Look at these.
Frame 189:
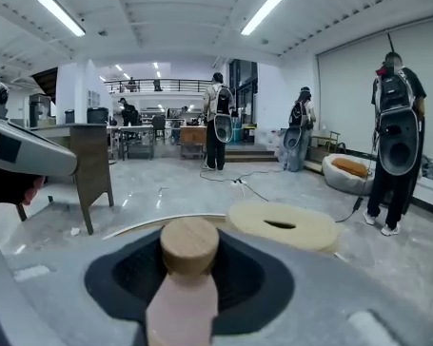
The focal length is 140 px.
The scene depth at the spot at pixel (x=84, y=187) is 2.4 feet.
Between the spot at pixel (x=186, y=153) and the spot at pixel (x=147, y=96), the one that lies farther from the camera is the spot at pixel (x=147, y=96).
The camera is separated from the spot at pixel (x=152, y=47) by 8.4 feet.
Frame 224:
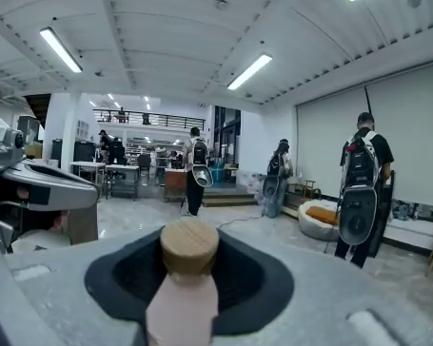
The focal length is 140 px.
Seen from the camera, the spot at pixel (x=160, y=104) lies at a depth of 18.3 feet.
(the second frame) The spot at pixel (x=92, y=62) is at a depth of 5.7 feet.
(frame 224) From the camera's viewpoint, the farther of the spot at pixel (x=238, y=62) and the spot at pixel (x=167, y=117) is the spot at pixel (x=167, y=117).
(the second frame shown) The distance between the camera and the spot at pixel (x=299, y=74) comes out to 8.4 feet.
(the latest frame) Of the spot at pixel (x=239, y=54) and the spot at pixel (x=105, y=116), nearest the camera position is the spot at pixel (x=239, y=54).
